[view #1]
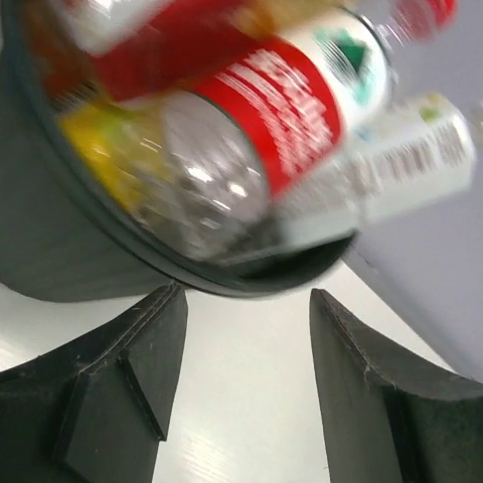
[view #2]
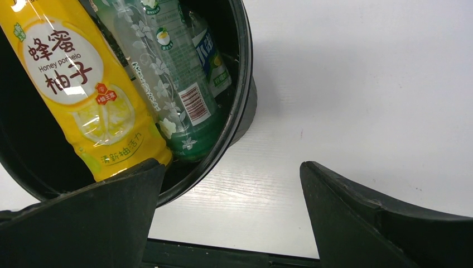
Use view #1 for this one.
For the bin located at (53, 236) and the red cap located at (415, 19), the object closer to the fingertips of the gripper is the bin.
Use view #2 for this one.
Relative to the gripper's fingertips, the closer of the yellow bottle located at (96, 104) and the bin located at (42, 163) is the yellow bottle.
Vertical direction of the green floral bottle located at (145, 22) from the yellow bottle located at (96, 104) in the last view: up
